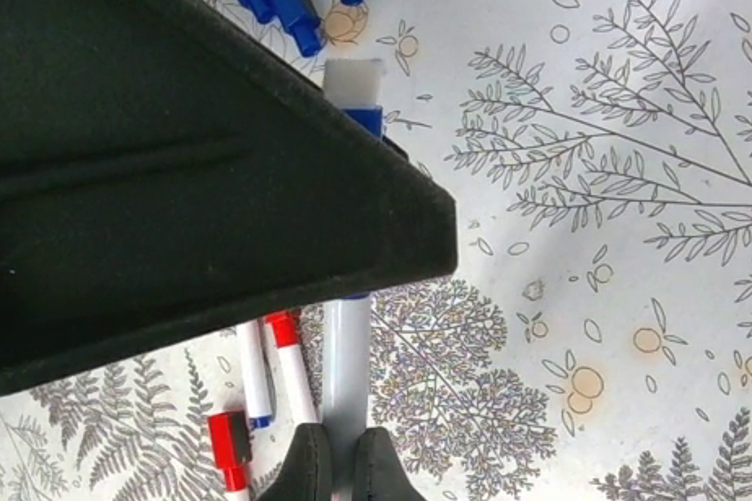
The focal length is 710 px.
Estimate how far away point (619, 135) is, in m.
0.232
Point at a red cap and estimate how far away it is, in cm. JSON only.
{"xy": [227, 425], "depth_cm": 30.0}
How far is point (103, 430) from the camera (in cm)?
35.0
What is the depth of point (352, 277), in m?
0.105
